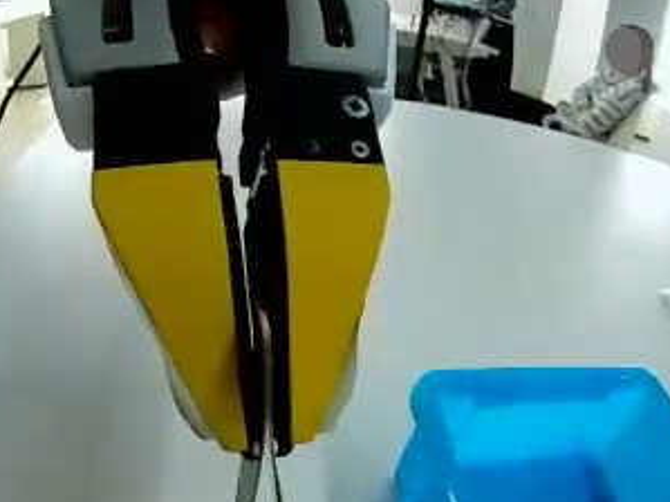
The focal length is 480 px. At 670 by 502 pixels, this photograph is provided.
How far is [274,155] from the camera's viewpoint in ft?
0.262

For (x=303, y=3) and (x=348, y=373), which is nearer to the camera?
(x=348, y=373)

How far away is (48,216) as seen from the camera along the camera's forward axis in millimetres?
298

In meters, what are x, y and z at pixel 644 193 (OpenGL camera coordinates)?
(0.444, 0.094, -0.570)

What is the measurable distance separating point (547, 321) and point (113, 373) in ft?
0.828

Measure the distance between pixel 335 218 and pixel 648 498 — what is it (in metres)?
0.187

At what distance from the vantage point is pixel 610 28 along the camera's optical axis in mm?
3162

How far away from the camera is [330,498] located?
0.161 metres

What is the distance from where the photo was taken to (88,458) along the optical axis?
15.4 cm

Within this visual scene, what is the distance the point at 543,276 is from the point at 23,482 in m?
0.338

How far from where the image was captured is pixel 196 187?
7.1cm

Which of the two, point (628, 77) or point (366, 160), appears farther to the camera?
point (628, 77)

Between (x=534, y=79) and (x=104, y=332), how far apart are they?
453.4cm

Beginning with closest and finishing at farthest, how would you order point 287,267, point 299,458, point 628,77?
point 287,267, point 299,458, point 628,77

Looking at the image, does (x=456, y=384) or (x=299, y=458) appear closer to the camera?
(x=456, y=384)

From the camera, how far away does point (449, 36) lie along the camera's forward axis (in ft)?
6.265

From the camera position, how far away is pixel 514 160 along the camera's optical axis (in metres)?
0.545

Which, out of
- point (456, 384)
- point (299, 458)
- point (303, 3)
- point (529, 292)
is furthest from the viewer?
point (529, 292)

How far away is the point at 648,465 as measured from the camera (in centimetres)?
15.6

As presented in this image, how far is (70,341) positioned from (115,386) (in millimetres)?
40

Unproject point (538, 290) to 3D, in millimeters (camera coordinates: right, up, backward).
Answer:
(143, -23, -308)

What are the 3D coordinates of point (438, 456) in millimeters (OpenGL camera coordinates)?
(32, -60, -129)

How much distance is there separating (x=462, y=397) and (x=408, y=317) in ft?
0.349
